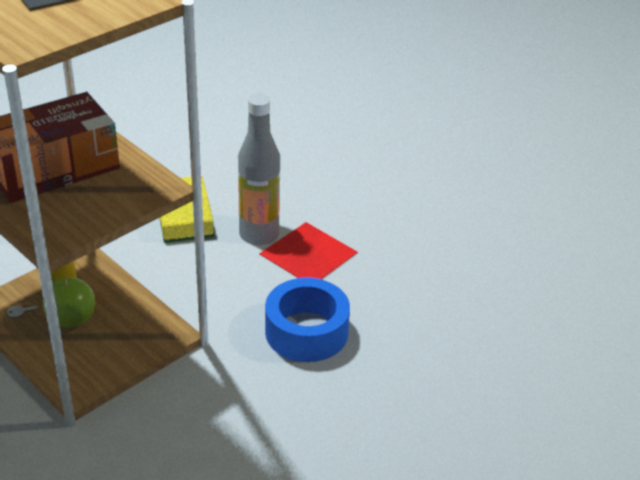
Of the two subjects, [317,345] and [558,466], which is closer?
[558,466]

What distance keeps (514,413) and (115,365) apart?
504 mm

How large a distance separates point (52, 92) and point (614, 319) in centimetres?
102.8

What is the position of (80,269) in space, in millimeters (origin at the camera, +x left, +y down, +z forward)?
(334, 41, 1478)

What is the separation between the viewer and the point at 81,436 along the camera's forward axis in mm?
1267

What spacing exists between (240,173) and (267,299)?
0.659ft

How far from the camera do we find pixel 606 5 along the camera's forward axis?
2190 mm

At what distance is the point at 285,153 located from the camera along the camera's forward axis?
5.701 feet

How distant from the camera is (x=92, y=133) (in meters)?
1.209

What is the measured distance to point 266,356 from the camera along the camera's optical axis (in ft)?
4.527

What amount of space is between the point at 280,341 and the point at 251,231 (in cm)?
23.0

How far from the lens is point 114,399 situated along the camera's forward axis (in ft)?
4.310

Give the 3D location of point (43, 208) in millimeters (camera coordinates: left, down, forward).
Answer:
(312, -36, 1197)

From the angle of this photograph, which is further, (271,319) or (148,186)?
(271,319)

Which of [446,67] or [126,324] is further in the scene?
[446,67]

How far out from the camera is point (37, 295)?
143.4 centimetres

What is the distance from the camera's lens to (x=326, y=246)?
1553mm
